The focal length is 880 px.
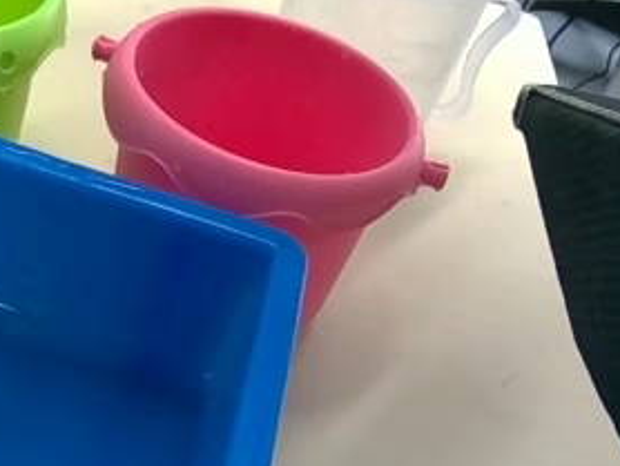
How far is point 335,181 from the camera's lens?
267 millimetres

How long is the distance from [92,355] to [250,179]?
79 millimetres

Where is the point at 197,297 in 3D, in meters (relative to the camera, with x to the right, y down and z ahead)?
(-0.034, 0.019, 0.265)

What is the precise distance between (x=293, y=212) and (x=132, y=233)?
0.158 feet

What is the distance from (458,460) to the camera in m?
0.323

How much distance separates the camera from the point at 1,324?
0.278 meters

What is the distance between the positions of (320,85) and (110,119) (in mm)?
106

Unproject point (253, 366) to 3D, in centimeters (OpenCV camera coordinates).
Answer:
(-1.5, 3.3, 22.2)

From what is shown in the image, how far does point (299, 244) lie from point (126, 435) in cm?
7.8

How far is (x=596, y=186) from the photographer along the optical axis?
3.51 inches

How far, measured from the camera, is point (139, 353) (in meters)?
0.280

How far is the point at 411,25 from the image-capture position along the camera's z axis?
0.375m

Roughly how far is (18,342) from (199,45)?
0.415 feet

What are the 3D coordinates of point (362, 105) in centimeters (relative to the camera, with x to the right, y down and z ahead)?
(1.9, -4.8, 33.4)

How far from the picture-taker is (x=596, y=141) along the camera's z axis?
8.9 centimetres

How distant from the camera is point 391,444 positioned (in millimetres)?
317

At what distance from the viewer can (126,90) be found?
0.857ft
